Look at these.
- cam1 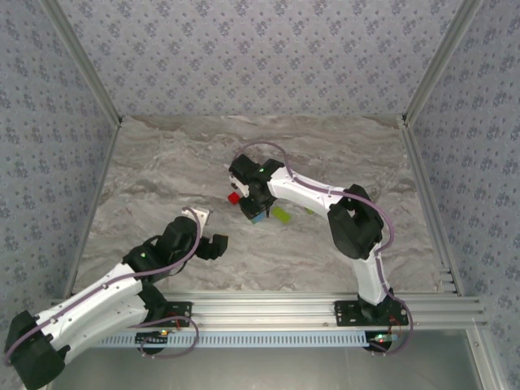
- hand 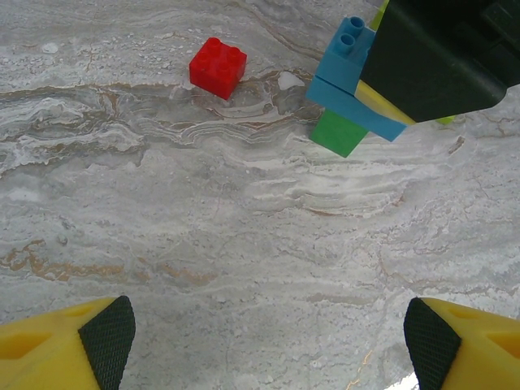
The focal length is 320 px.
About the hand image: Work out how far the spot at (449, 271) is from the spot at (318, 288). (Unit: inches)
Roughly 3.8 inches.
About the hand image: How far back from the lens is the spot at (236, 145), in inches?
9.0 inches, roughly.
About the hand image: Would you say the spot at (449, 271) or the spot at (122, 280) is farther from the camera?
I think the spot at (449, 271).
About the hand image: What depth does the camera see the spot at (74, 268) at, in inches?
About 7.2 inches from the camera.
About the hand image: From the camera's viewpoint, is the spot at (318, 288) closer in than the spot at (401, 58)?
No.
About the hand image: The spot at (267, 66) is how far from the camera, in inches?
10.2 inches from the camera.
